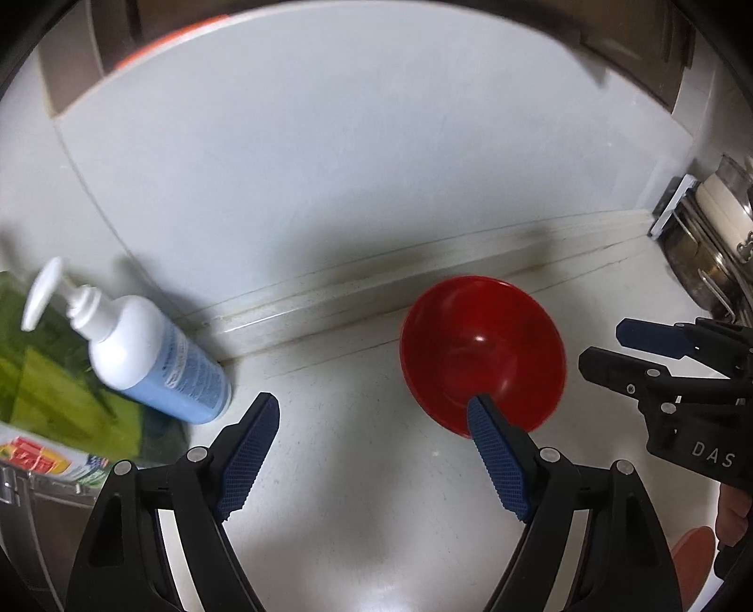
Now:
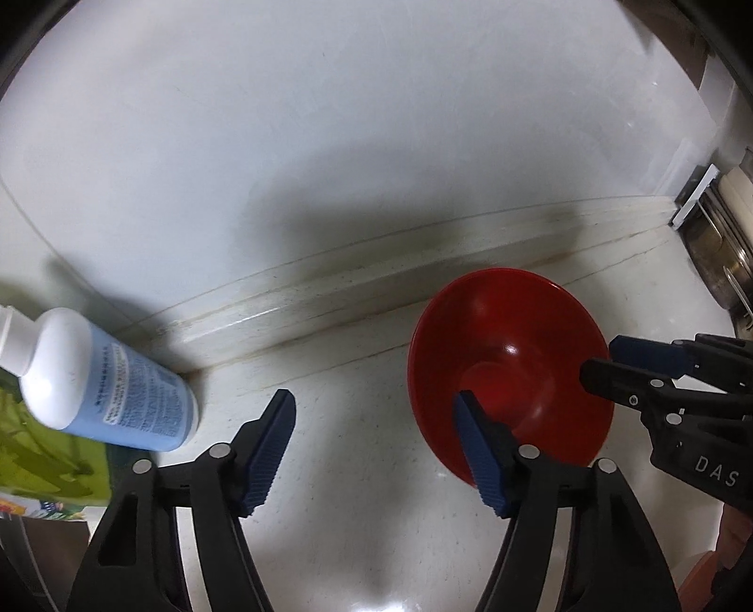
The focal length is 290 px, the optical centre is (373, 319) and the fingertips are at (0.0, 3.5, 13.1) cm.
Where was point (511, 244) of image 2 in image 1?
[487, 257]
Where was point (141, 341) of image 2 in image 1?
[188, 331]
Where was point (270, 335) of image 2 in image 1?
[293, 330]
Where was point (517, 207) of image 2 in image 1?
[492, 228]
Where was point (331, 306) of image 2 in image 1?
[342, 307]
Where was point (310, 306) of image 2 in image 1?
[326, 306]
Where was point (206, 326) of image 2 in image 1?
[243, 320]
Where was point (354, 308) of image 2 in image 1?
[360, 309]
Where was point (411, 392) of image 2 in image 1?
[404, 373]
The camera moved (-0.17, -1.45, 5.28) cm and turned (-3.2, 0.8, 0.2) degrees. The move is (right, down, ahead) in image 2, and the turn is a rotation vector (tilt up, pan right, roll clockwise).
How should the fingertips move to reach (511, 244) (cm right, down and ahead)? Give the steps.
Match in image 1: (487, 257)
Lens distortion: too large to triangulate
Depth by eye ≈ 18.8 cm
Right of the camera ≈ 10.0 cm
Down from the camera ≈ -5.5 cm
Offset = (right, down, depth) - fingertips = (10.0, -5.5, 18.8) - (0.0, 3.5, 13.1) = (10.0, -9.0, 5.7) cm
Between the fingers? no
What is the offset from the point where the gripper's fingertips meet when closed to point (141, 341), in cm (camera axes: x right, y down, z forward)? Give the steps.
Match in image 1: (188, 331)
Lens distortion: too large to triangulate
Depth by eye ≈ 14.5 cm
Right of the camera ≈ -15.3 cm
Down from the camera ≈ 1.5 cm
Offset = (right, down, depth) - fingertips = (-15.3, 1.5, 14.5) - (0.0, 3.5, 13.1) = (-15.3, -2.0, 1.4) cm
Between the fingers? no
